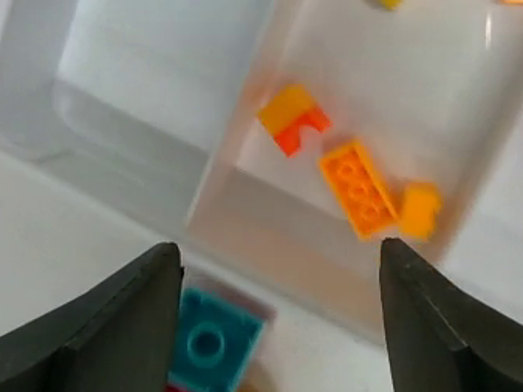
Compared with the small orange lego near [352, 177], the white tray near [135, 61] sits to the left in the photo.
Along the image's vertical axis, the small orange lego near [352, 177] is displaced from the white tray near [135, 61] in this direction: down.
